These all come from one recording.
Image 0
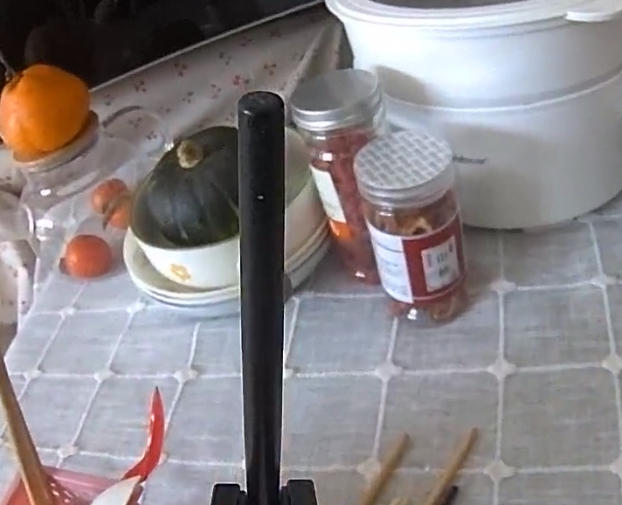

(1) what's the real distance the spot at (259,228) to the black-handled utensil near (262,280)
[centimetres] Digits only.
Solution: 0.9
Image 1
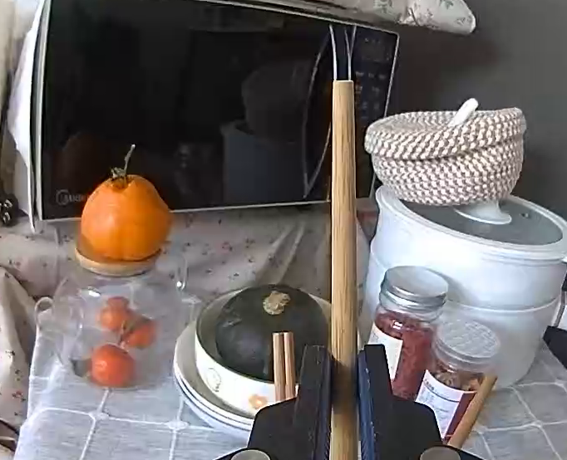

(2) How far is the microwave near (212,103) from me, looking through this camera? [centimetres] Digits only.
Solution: 57.1
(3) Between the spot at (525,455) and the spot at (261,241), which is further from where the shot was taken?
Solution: spot at (261,241)
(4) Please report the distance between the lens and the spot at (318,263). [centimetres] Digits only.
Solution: 78.2
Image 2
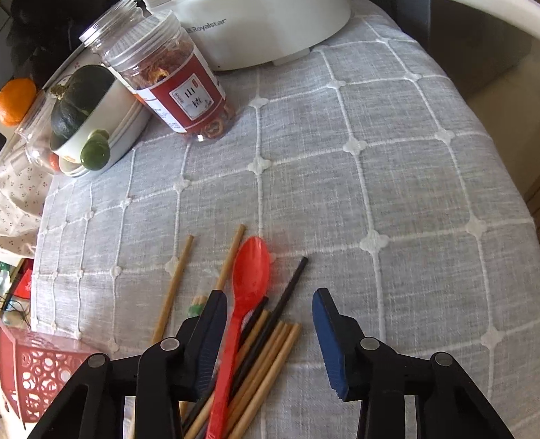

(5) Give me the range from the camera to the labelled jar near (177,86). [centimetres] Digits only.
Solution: 15.4
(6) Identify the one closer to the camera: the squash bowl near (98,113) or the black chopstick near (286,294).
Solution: black chopstick
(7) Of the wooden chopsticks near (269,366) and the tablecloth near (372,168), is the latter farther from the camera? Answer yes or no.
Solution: yes
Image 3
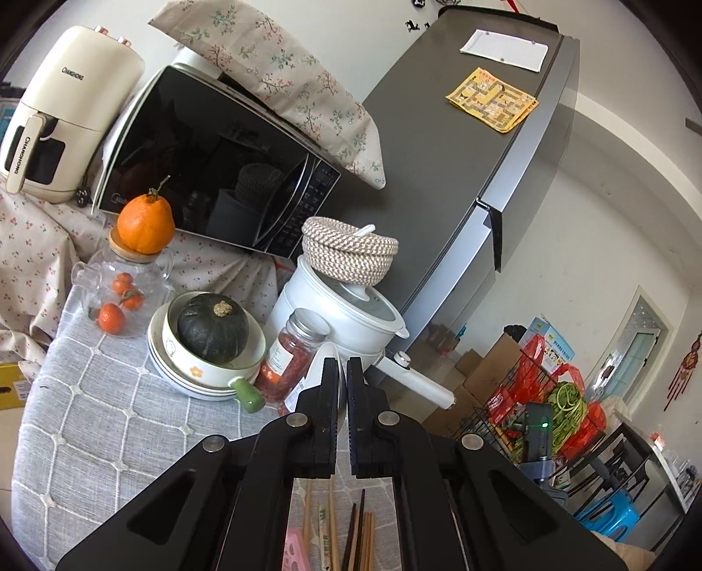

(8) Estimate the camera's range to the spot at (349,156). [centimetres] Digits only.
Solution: 53.3
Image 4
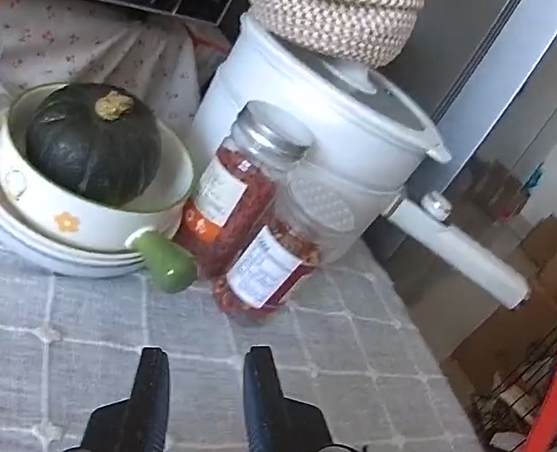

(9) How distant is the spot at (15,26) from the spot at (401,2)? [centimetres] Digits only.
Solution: 39.7
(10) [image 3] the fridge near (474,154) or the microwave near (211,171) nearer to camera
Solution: microwave
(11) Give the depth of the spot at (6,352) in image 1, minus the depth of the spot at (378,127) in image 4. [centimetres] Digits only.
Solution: 9.2
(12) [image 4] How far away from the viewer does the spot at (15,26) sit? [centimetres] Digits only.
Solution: 46.8
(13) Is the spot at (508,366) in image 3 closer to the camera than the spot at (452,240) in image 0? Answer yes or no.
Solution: no
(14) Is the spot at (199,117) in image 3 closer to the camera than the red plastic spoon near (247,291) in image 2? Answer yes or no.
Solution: no
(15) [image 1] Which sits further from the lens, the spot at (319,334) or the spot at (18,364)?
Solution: spot at (18,364)
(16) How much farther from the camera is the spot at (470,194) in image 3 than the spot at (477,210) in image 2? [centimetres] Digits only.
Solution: 47.8
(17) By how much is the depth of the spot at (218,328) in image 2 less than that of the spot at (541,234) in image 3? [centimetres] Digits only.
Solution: 223.8
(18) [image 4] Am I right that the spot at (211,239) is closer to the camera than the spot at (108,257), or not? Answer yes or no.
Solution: no
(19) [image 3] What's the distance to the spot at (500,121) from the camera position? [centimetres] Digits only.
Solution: 54.2
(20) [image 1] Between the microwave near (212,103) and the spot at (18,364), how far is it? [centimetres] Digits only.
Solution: 37.6
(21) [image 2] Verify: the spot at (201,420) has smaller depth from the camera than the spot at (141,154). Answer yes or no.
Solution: yes
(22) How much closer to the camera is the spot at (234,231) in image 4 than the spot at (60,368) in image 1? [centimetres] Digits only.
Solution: 7.9
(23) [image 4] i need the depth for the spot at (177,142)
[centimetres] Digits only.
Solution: 41.5
